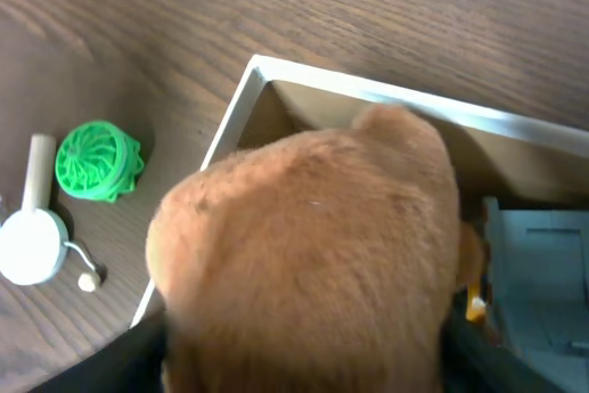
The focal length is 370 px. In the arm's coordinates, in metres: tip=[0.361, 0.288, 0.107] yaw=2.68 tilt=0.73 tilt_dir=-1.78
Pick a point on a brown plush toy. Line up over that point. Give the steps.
Brown plush toy: pixel (310, 256)
Spot straight below the gripper: (305, 322)
Gap right in the picture ≈ 0.008 m
Gap up in the picture ≈ 0.014 m
Picture right, in the arm's axes = (cos(yaw), sin(yaw)) = (cos(2.68), sin(2.68)) = (-0.895, 0.445)
Picture up, in the arm's axes = (-sin(yaw), cos(yaw)) = (-0.445, -0.895)
Move = gap right × picture right + gap up × picture up = 0.008 × (-0.895, 0.445) + 0.014 × (-0.445, -0.895) = (-0.013, -0.009) m
Target = tip + move = (0.361, 0.288) + (-0.013, -0.009) = (0.348, 0.279) m
Length of the move = √((-0.013)² + (-0.009)²) = 0.016 m
Lined up to begin with (within 0.02 m)? 0.016 < 0.02, so yes
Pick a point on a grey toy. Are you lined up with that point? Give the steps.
Grey toy: pixel (566, 280)
Spot straight below the gripper: (305, 322)
Gap right in the picture ≈ 0.081 m
Gap up in the picture ≈ 0.011 m
Picture right, in the arm's axes = (cos(yaw), sin(yaw)) = (cos(2.68), sin(2.68)) = (-0.895, 0.445)
Picture up, in the arm's axes = (-sin(yaw), cos(yaw)) = (-0.445, -0.895)
Move = gap right × picture right + gap up × picture up = 0.081 × (-0.895, 0.445) + 0.011 × (-0.445, -0.895) = (-0.077, 0.026) m
Target = tip + move = (0.361, 0.288) + (-0.077, 0.026) = (0.284, 0.314) m
Length of the move = √((-0.077)² + 0.026²) = 0.081 m
Lined up (within 0.02 m)? 0.081 ≥ 0.02, so no
